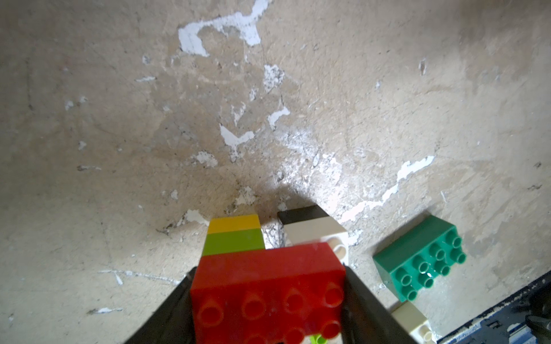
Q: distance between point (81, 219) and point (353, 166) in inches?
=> 7.0 in.
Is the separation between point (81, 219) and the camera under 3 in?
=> No.
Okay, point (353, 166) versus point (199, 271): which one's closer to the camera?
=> Point (199, 271).
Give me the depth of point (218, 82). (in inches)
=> 4.5 in.
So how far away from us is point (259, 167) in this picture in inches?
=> 5.1 in.
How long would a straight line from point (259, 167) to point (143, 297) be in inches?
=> 4.5 in.
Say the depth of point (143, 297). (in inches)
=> 5.1 in.
